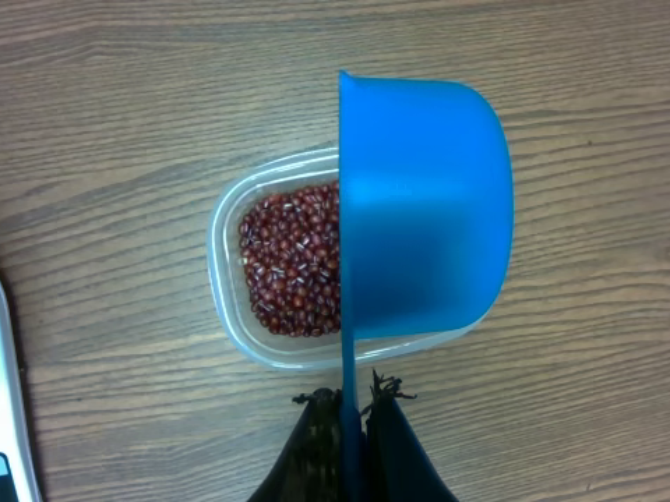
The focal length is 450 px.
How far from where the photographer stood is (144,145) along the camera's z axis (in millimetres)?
318

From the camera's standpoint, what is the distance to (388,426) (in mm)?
74

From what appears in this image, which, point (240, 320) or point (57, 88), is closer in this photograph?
point (240, 320)

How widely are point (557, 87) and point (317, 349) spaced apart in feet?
0.861

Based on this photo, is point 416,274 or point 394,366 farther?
point 394,366

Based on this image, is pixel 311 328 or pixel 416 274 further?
pixel 311 328

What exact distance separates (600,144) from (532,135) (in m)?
0.055

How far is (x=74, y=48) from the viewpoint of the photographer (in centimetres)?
31.7

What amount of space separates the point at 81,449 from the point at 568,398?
0.348m

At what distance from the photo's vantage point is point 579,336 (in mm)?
329

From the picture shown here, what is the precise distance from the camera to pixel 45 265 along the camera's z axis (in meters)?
0.316

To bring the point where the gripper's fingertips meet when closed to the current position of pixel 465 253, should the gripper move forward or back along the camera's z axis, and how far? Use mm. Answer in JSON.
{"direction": "forward", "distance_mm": 19}

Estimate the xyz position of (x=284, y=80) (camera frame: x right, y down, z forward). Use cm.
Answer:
(-3.5, -12.1, 32.2)

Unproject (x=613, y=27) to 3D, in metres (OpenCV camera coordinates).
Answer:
(0.215, -0.173, 0.331)

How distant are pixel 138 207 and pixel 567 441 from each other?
0.355 metres

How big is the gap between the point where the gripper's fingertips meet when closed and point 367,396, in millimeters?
240

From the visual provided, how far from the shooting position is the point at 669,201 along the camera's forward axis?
1.090ft

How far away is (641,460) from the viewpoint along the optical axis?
331mm

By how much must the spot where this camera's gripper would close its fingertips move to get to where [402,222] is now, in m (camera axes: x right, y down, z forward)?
(0.010, -0.041, 0.015)

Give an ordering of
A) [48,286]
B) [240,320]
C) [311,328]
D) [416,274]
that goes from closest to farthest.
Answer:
[416,274] < [240,320] < [311,328] < [48,286]

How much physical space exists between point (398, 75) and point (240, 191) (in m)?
0.155

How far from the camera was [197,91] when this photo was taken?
1.049 feet

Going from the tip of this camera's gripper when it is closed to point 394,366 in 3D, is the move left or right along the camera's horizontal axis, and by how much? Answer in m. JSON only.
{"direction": "right", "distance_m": 0.037}

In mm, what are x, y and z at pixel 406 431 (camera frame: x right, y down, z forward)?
(12, 29, 72)

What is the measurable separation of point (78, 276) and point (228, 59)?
0.181 meters

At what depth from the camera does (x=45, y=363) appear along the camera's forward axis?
316 millimetres

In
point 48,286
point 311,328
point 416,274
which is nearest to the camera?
point 416,274
